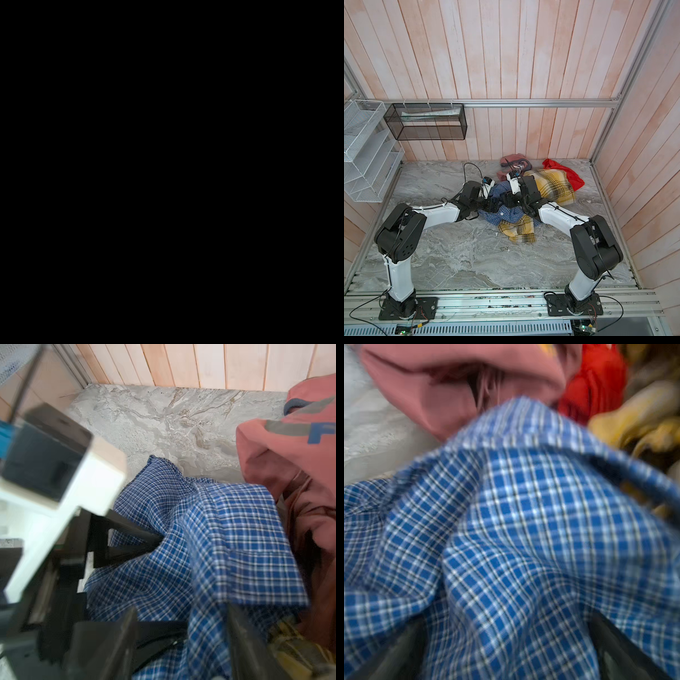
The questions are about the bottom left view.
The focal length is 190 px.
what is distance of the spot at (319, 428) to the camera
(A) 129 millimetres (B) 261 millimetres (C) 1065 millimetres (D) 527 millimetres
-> A
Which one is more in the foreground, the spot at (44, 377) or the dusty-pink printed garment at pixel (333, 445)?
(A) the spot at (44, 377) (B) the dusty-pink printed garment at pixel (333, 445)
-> B
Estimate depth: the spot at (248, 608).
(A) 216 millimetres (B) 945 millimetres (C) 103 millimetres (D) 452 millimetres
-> C
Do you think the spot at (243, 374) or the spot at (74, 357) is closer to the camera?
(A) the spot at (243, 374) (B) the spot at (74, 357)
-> A
